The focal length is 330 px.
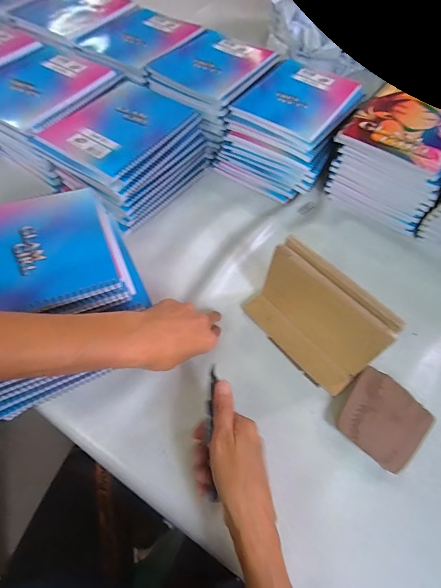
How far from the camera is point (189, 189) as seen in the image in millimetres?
568

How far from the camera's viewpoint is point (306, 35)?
769 mm

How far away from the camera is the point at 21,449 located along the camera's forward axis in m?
1.153

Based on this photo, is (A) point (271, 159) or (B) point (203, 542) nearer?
(B) point (203, 542)

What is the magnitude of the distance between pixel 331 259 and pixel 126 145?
35.4 centimetres

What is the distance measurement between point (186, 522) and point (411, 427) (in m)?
0.259

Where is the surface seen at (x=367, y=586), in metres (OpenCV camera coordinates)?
(0.137, 0.272, 0.304)

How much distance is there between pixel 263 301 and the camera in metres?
0.445

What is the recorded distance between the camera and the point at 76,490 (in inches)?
19.40

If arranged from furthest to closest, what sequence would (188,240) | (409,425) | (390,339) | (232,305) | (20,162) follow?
(20,162) → (188,240) → (232,305) → (409,425) → (390,339)

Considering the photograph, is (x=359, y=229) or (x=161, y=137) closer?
(x=161, y=137)

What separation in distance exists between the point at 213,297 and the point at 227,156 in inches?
10.67

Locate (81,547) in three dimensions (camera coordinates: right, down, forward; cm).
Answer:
(-18.6, 34.0, 43.8)

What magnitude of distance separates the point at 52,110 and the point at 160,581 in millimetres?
694

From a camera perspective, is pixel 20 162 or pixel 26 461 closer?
pixel 20 162

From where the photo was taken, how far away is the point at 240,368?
40.0 cm

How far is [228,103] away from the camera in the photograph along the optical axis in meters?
0.534

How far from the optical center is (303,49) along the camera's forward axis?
0.779 m

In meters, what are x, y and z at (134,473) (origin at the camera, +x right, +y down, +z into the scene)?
(-0.090, 0.188, 0.342)

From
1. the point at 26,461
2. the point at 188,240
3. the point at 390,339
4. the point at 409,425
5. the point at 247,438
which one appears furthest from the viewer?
the point at 26,461

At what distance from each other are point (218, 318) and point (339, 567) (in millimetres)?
283

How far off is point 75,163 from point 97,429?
350 mm

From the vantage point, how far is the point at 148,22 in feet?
2.155
